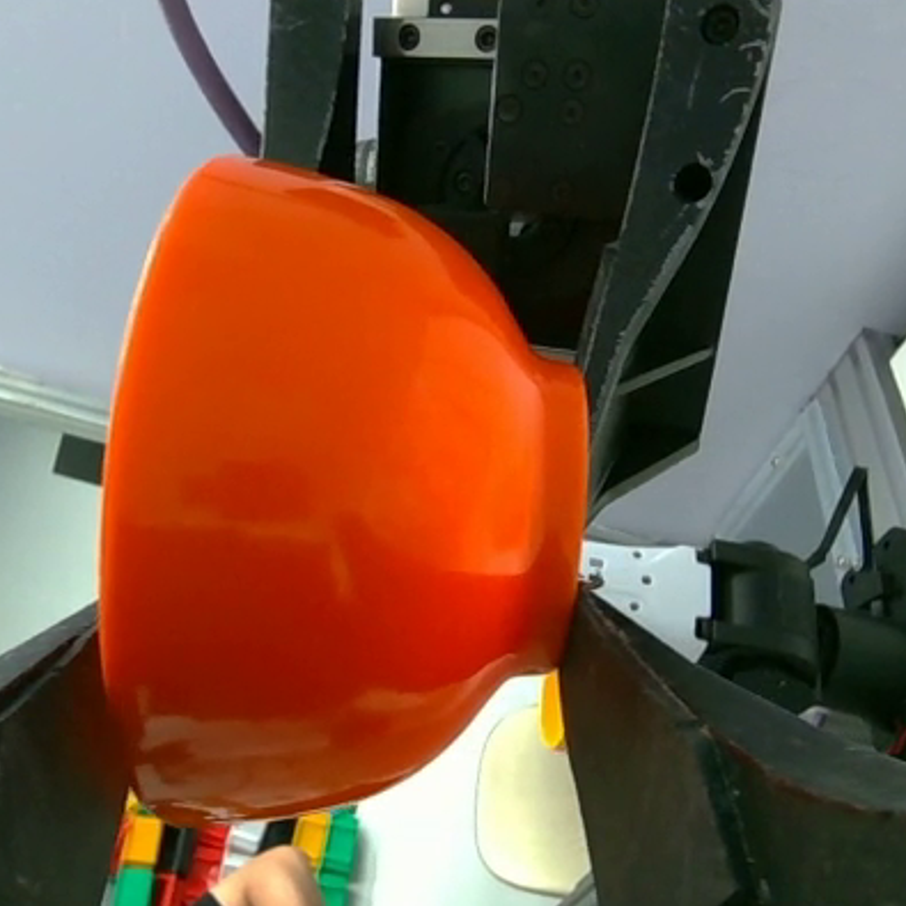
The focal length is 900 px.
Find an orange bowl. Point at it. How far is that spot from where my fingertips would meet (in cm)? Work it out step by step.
Where the fingertips would meet: pixel (352, 605), depth: about 14.9 cm
Orange bowl: pixel (345, 475), depth: about 10.6 cm
Forward = object depth - fingertip depth = 10.6 - 14.9 = -4.3 cm
Right of the fingertips: about 0.1 cm
Down from the fingertips: about -2.0 cm
Total distance = sqrt(forward^2 + right^2 + down^2) = sqrt((-4.3)^2 + 0.1^2 + (-2.0)^2) = 4.7 cm
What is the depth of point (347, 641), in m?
0.108
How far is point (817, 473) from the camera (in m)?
0.727
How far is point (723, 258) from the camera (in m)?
0.207
